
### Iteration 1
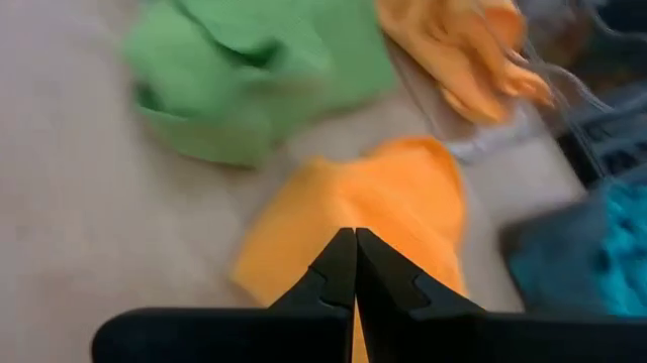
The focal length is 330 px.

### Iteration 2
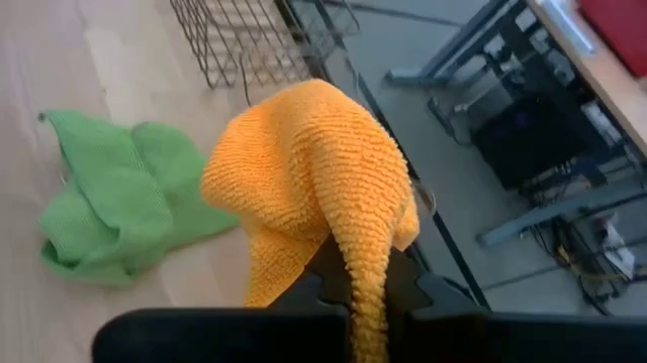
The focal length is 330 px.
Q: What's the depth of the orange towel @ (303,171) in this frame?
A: 10cm.
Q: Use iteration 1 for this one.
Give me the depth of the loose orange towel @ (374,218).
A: 15cm.
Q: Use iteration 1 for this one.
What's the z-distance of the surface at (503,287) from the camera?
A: 25cm.
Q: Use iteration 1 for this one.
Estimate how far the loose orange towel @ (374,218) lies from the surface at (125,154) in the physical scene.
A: 13cm.
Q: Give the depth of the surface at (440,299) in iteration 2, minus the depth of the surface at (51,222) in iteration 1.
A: -9cm.
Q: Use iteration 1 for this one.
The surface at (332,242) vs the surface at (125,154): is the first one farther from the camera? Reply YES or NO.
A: NO.
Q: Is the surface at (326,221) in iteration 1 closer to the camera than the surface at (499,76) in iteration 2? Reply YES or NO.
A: YES.
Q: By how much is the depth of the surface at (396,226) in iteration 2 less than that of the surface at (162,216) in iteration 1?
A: 8cm.
